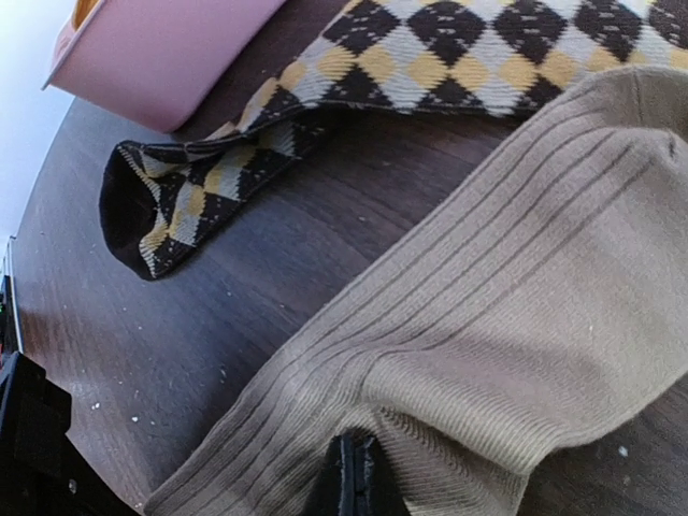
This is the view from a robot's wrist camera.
need distance the surface at <363, 209> to the surface at <656, 247>
A. 0.043 meters
B. 0.022 meters
C. 0.087 meters
D. 0.174 meters
=> C
Please report the distance between the lens and the surface at <63, 141>.
A. 0.373 meters
B. 0.607 meters
=> A
How far do you reckon the surface at <143, 417> is from the surface at <622, 292>?
A. 0.067 meters
B. 0.197 meters
C. 0.115 meters
=> B
what depth is the surface at <167, 450> at
A. 0.030 meters
B. 0.064 meters
C. 0.134 meters
=> C
How far do you reckon the surface at <63, 141> is from the surface at <110, 24>?
A. 0.186 meters
B. 0.804 meters
C. 1.670 meters
D. 0.387 meters
=> D
is the surface at <110, 24> more distant from the lens than the surface at <143, 417>
A. Yes
B. No
=> B
Quick one: depth of the surface at <622, 292>?
A. 0.129 meters
B. 0.234 meters
C. 0.071 meters
=> C
camera to the surface at <656, 247> distance pls
A. 0.068 meters
B. 0.040 meters
=> A
